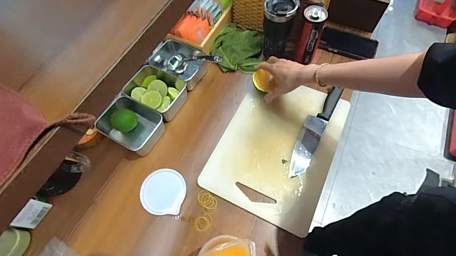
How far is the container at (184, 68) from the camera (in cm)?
66.5
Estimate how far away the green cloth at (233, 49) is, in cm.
69.5
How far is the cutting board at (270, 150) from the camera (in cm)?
57.9
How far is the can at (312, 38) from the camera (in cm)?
63.6
